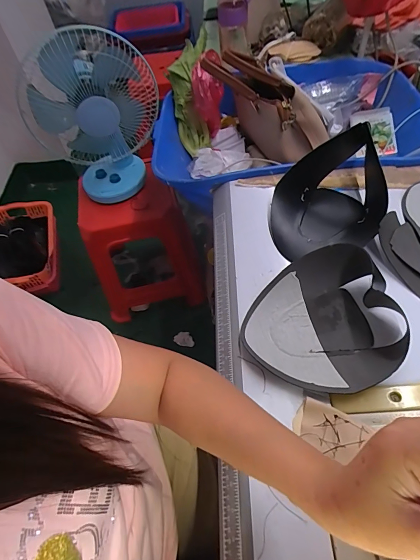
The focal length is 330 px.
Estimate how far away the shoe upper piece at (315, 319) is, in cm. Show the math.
Opposite edges: (240, 329), (409, 329)
True size ≈ 22.5 cm
Size in pixels = 409 - 240 = 169 px
Distance = focal length * true size / size in pixels = 330 * 22.5 / 169 = 43.9 cm
